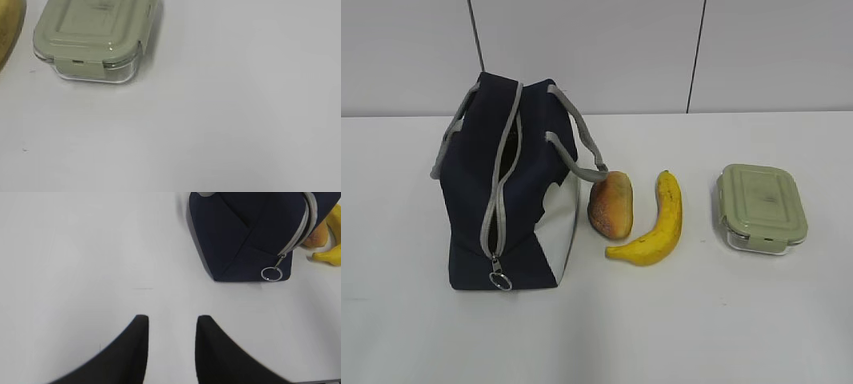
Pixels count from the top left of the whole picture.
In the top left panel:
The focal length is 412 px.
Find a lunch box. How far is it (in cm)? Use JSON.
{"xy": [97, 20], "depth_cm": 39.1}
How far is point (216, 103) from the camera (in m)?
0.41
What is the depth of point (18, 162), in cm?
38.2
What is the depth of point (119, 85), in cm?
42.6
